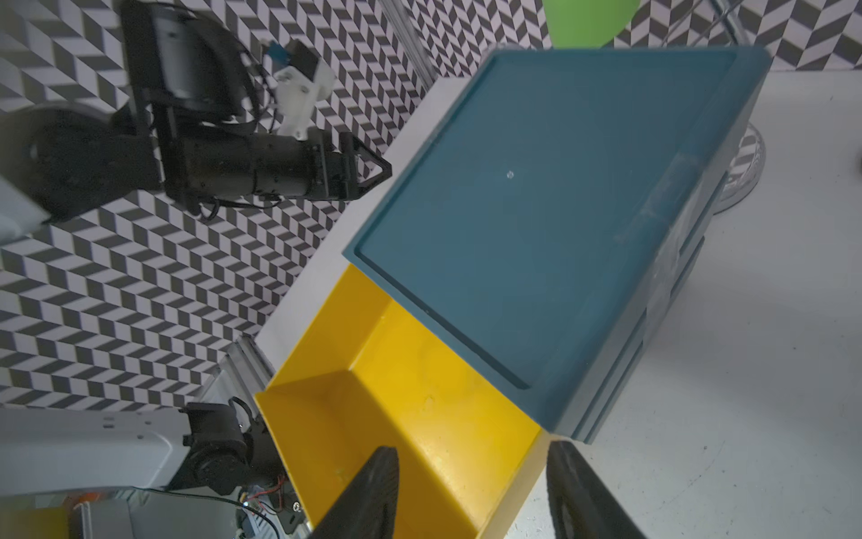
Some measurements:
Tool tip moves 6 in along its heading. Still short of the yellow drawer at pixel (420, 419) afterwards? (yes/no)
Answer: No.
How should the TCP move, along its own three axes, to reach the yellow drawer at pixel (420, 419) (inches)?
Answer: Move 0.9 in left, 4.6 in down and 4.3 in forward.
